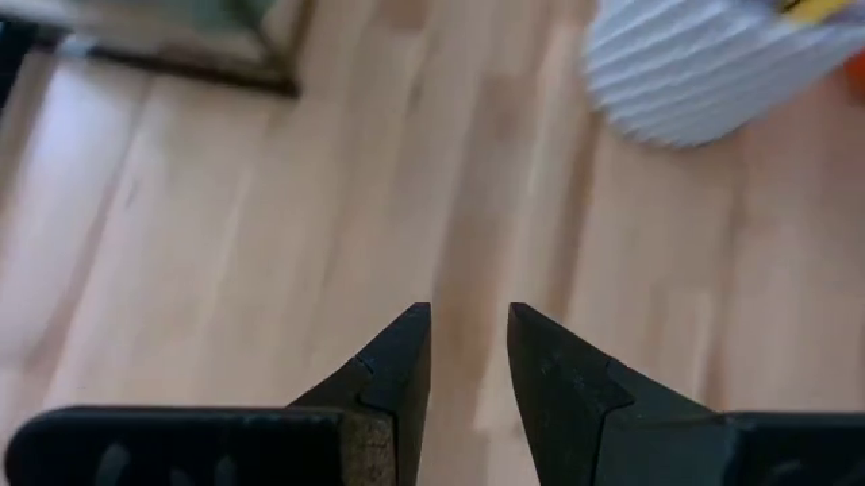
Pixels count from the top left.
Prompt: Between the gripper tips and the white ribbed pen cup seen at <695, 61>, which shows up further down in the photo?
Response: The gripper tips are further down in the photo.

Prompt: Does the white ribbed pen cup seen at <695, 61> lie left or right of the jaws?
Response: My answer: right.

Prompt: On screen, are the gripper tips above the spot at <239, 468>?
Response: Yes.

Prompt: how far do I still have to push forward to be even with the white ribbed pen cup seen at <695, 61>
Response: About 4.9 inches along the axis.

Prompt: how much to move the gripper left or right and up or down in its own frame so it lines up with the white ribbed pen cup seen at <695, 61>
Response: Shift 4.4 inches right and 2.7 inches up.

